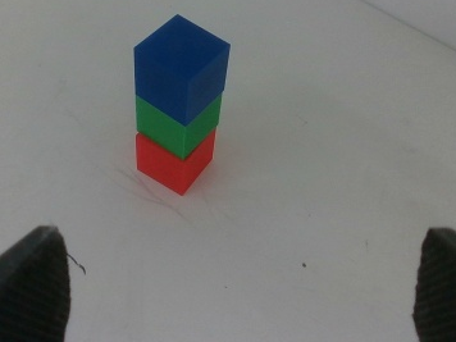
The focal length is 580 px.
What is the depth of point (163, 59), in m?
0.41
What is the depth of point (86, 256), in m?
0.47
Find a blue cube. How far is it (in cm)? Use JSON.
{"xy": [182, 54], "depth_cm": 41.4}
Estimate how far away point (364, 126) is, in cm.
59.8
